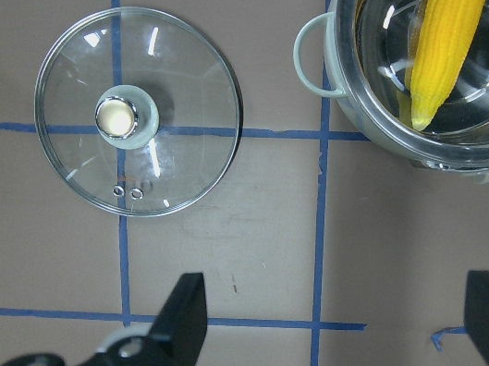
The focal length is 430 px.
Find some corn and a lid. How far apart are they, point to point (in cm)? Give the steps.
Corn: at (447, 32), depth ≈ 39.6 cm
Lid: at (185, 98), depth ≈ 49.6 cm
Difference across the image ≈ 27.1 cm
Depth difference = 49.6 − 39.6 = 10.0 cm
Distance = √(difference across the image² + depth difference²) = √(27.1² + 10.0²) = 28.9 cm
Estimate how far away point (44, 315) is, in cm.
54.1
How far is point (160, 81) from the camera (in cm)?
49.4
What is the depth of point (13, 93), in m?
0.498
